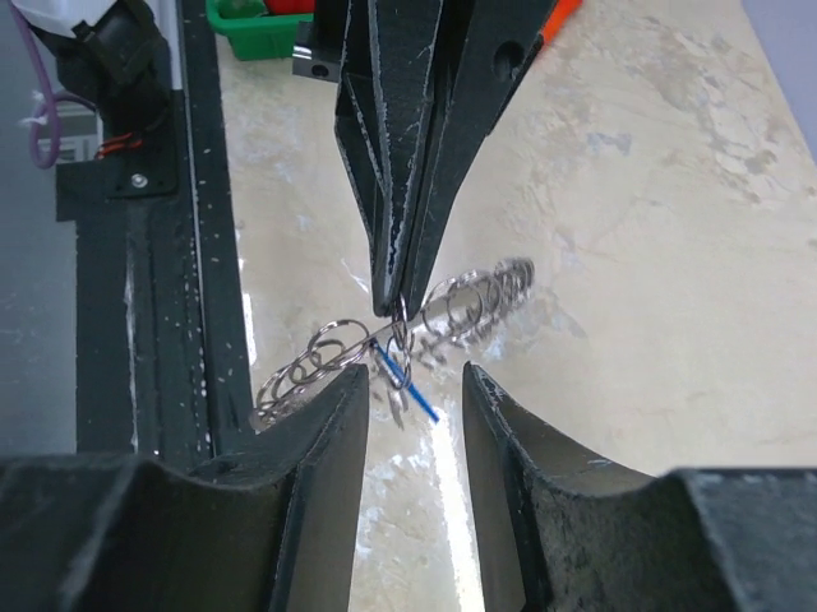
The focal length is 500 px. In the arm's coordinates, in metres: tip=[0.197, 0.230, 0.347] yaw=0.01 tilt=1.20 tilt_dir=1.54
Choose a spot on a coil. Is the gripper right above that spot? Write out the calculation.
Coil: pixel (464, 309)
Going straight down, the gripper lands at: (376, 446)
Offset right in the picture ≈ 0.084 m
Offset up in the picture ≈ 0.137 m
Picture right, in the arm's axes = (cos(yaw), sin(yaw)) = (cos(0.01), sin(0.01)) = (1.000, 0.010)
Picture up, in the arm's axes = (-sin(yaw), cos(yaw)) = (-0.010, 1.000)
Move = offset right * picture right + offset up * picture up = 0.084 * (1.000, 0.010) + 0.137 * (-0.010, 1.000) = (0.083, 0.138) m
Target = tip + move = (0.197, 0.230) + (0.083, 0.138) = (0.280, 0.368) m
Length of the move = sqrt(0.083^2 + 0.138^2) = 0.161 m
Lined up (within 0.02 m)? 0.161 >= 0.02, so no
